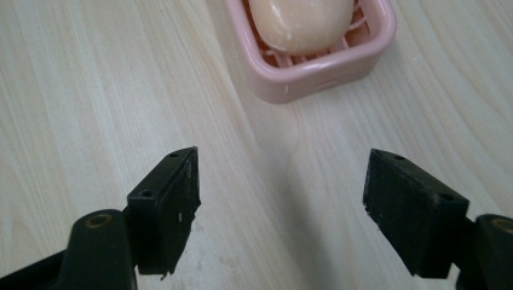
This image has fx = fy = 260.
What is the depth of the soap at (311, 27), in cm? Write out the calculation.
Physical size ~ 4.9 cm
Edge pixels: (255, 27), (349, 27)
Apparent size = 349 - 255 = 94 px
Distance from the camera = focal length * physical size / apparent size = 260 * 4.9 / 94 = 13.6 cm
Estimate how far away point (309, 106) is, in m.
0.169
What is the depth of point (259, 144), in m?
0.167
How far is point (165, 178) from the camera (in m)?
0.074
